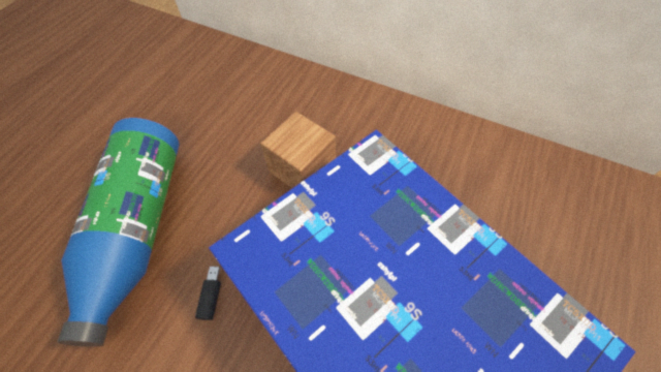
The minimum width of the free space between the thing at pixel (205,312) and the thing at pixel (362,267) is 12 millimetres.
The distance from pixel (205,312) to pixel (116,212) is 108 millimetres.
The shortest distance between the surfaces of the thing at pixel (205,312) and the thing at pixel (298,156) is 102 millimetres.
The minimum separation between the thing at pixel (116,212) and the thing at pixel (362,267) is 71 millimetres.
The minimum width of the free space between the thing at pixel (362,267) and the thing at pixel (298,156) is 28 millimetres.
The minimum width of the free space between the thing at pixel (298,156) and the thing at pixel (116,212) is 89 millimetres.
